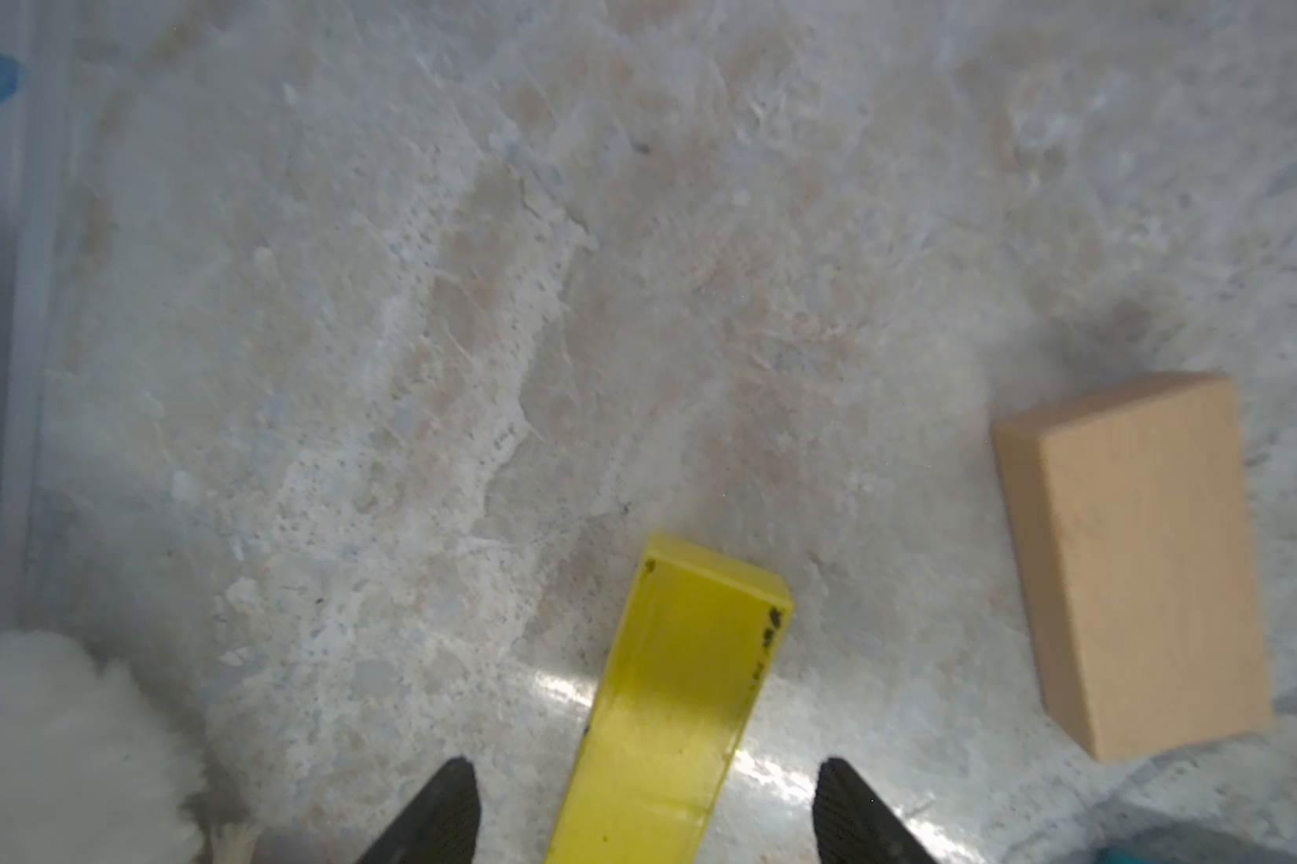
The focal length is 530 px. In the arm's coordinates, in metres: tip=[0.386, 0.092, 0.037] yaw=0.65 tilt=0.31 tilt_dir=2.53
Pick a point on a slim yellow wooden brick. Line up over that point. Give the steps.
Slim yellow wooden brick: at (672, 694)
Spot straight below the gripper: (653, 754)
Offset right in the picture ≈ 0.003 m
Offset up in the picture ≈ 0.013 m
Picture right, in the arm's axes = (cos(yaw), sin(yaw)) = (cos(0.65), sin(0.65)) = (0.796, 0.605)
Picture up, in the arm's axes = (-sin(yaw), cos(yaw)) = (-0.605, 0.796)
Move = offset right × picture right + offset up × picture up = 0.003 × (0.796, 0.605) + 0.013 × (-0.605, 0.796) = (-0.005, 0.012) m
Target = tip + move = (0.386, 0.092) + (-0.005, 0.012) = (0.381, 0.104) m
Distance to move = √((-0.005)² + 0.012²) = 0.013 m
Already lined up (within 0.02 m)? 0.013 < 0.02, so yes
